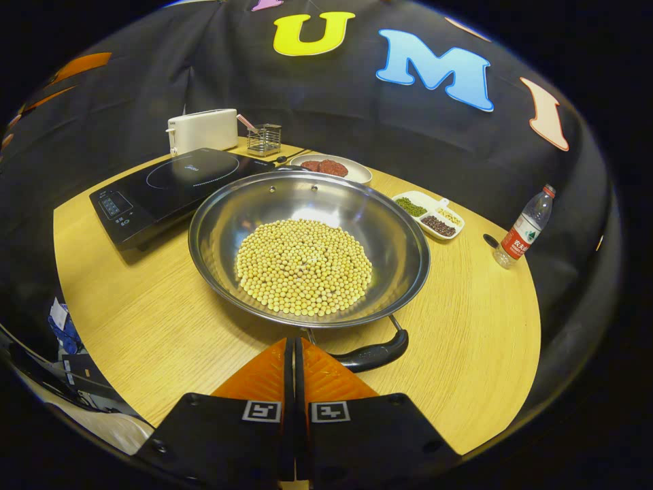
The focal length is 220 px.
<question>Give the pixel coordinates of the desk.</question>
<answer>(157, 320)</answer>
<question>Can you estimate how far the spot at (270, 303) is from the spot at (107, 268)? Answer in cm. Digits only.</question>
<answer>24.6</answer>
